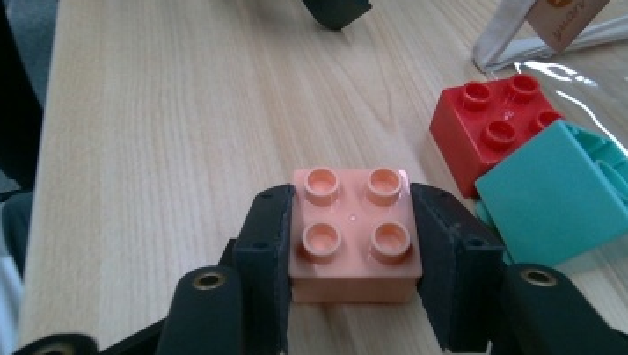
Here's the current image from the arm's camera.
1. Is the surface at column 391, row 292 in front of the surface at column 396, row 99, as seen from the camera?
Yes
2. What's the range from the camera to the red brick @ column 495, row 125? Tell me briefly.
That's 11.2 centimeters.
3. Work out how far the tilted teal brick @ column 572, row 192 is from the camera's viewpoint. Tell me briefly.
I'd estimate 9.0 centimeters.
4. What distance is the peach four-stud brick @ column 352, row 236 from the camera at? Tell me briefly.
Close to 8.6 centimeters.
